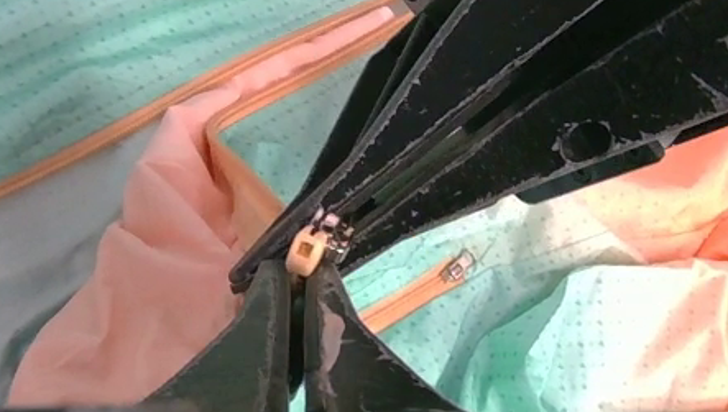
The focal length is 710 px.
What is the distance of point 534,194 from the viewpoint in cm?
19.6

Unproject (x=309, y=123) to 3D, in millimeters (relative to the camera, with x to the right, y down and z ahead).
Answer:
(-24, -36, 307)

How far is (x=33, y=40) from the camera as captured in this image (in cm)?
25.5

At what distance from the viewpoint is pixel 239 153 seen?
288 mm

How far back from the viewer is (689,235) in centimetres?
39.7

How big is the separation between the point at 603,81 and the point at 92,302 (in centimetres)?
17.6

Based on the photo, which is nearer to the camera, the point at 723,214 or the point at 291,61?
the point at 291,61

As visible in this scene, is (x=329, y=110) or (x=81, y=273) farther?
(x=329, y=110)

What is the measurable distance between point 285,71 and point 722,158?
0.846ft

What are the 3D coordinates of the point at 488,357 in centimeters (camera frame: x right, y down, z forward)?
(5.4, 6.6, 31.8)

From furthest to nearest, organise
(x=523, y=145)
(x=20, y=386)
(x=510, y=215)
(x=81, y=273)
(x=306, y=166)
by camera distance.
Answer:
(x=510, y=215), (x=306, y=166), (x=81, y=273), (x=20, y=386), (x=523, y=145)

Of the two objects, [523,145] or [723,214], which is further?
[723,214]

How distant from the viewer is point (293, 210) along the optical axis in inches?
6.11

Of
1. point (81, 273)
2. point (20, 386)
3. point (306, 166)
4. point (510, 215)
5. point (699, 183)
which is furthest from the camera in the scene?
point (699, 183)

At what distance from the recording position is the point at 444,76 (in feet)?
0.450

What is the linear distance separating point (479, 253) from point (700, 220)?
5.50 inches

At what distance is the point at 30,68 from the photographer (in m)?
0.256

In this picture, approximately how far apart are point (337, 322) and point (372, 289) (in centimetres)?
20.3

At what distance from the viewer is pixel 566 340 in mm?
324

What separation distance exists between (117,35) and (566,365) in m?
0.238

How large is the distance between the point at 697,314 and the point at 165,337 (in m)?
0.263

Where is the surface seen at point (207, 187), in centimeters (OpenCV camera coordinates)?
(-5.8, -0.7, 25.7)

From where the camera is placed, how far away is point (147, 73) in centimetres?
28.3
